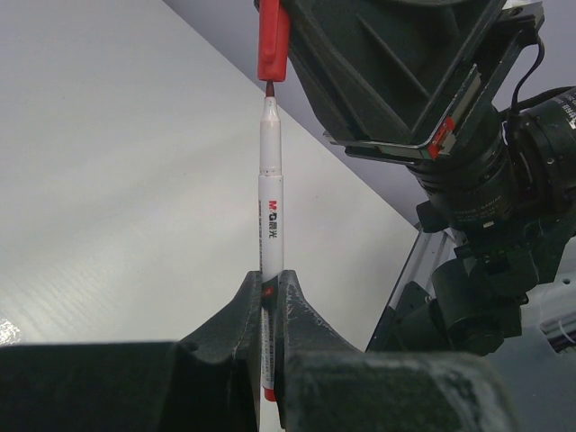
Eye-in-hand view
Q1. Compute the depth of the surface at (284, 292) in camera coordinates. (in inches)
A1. 4.5

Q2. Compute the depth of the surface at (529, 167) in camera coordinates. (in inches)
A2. 8.6

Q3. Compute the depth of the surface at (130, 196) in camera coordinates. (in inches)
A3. 14.5

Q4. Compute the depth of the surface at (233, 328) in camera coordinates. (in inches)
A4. 3.4

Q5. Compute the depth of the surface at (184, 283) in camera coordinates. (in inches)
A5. 13.3

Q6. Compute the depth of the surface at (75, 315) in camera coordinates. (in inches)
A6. 10.8

